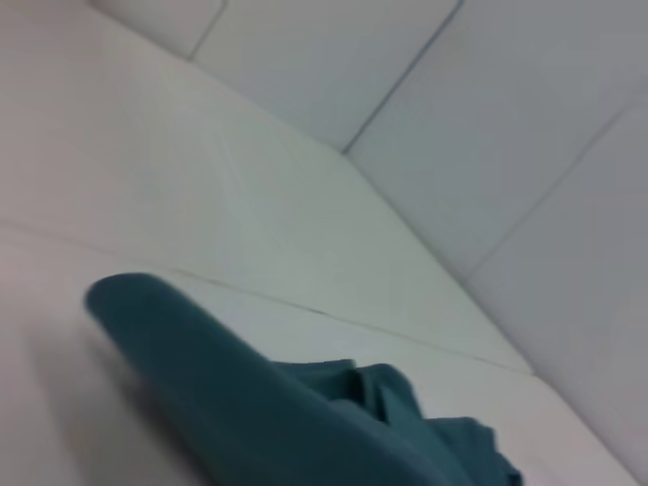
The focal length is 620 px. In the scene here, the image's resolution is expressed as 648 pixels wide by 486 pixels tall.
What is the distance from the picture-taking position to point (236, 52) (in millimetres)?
1008

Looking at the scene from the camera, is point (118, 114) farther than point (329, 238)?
No

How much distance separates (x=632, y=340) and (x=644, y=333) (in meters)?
0.018

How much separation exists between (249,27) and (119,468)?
2.799 feet

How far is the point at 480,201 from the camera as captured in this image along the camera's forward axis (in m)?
1.029

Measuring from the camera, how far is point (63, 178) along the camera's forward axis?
43.3cm

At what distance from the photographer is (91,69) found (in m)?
0.659

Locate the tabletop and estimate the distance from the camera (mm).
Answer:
[203, 181], 609 mm

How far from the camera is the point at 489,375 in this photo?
2.360 ft

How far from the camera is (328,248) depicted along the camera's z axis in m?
0.702

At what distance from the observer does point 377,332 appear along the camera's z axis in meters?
0.591

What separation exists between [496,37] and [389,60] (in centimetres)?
19.4

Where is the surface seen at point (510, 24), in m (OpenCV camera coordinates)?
(0.332, -0.383, 1.070)

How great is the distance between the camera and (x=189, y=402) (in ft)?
0.924

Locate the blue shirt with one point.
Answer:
(264,405)

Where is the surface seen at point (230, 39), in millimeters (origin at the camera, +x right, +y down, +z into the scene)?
(-139, -331, 991)

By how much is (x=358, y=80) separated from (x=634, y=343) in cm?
65.2

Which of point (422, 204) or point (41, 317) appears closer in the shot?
point (41, 317)
